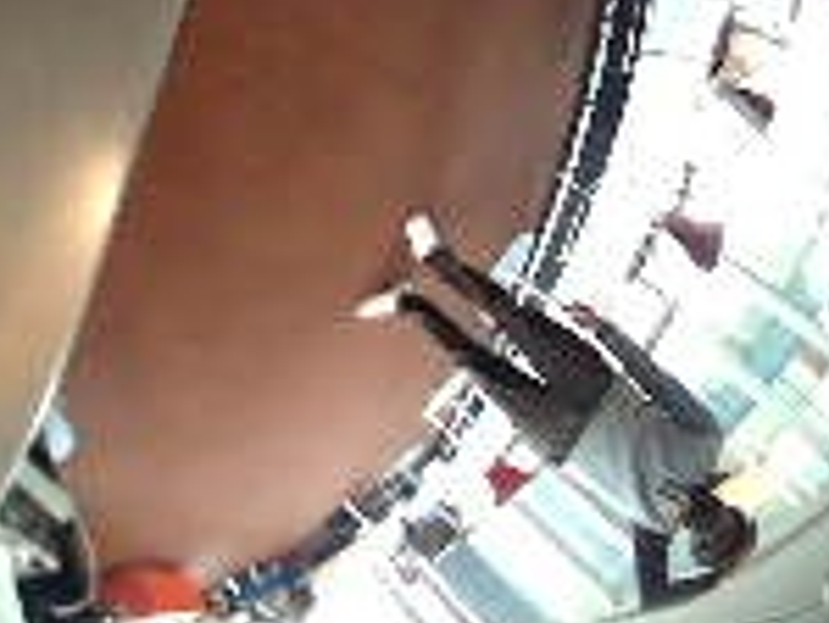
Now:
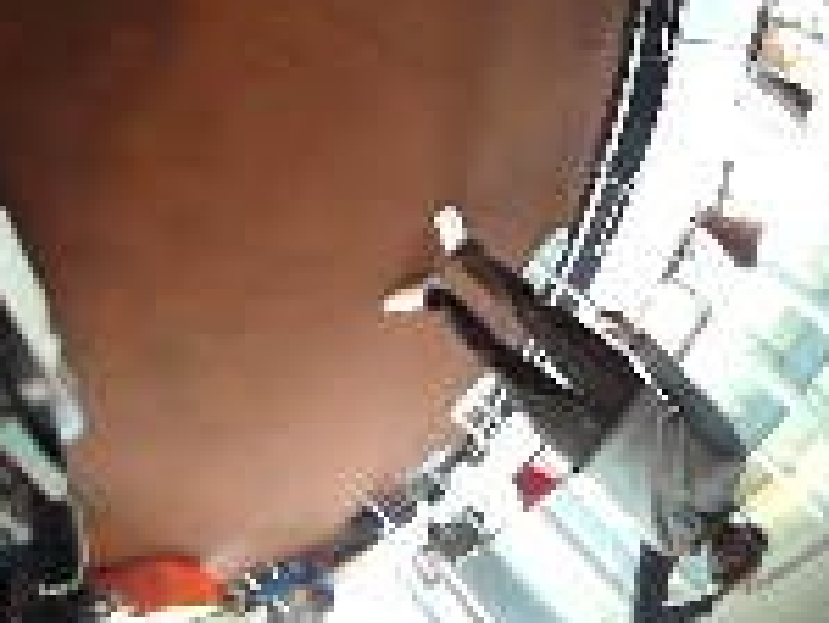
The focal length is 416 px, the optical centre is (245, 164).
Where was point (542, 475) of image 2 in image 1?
[514, 470]
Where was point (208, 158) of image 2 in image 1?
[191, 173]
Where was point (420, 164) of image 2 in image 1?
[391, 174]
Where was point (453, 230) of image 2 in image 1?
[424, 238]
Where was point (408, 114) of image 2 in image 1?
[383, 127]
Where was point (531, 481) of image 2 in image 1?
[503, 475]
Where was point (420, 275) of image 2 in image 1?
[392, 281]
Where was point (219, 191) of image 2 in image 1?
[201, 206]
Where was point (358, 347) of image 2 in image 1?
[332, 352]
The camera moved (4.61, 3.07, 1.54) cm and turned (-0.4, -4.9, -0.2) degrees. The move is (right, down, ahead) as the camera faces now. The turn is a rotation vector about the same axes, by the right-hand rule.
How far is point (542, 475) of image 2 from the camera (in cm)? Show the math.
Same point in image 1: (514, 470)
Lens distortion: too large to triangulate
Estimated depth: about 240.6 cm
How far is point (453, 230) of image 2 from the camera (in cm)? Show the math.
Same point in image 1: (424, 238)
Lens distortion: too large to triangulate
Estimated depth: about 155.5 cm
